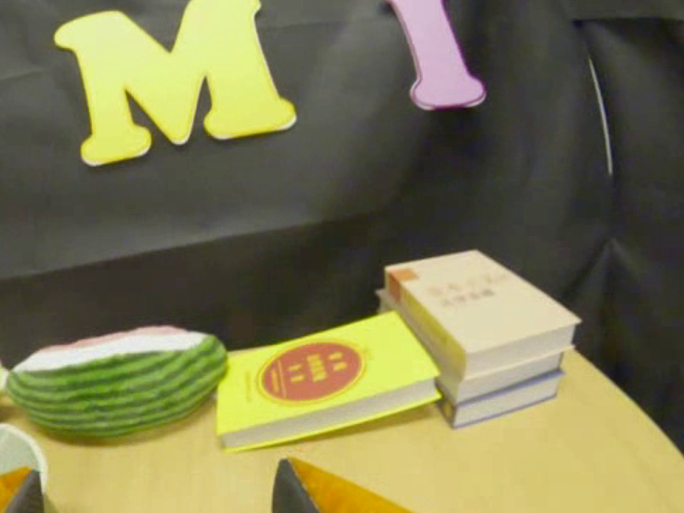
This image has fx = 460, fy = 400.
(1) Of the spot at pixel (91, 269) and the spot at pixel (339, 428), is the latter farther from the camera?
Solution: no
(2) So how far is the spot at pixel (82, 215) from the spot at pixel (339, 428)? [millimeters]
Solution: approximately 559 mm
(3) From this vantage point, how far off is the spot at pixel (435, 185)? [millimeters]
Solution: approximately 862 mm
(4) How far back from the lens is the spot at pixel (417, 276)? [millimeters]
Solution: approximately 731 mm
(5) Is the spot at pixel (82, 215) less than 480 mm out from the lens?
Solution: no
